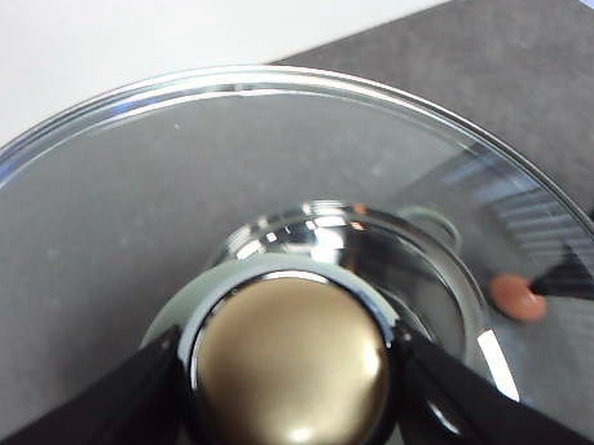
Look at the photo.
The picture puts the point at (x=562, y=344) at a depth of 23.9 in.
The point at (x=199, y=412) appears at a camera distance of 4.2 in.
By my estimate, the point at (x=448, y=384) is 3.8 in from the camera.
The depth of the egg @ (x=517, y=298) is 24.3 in.
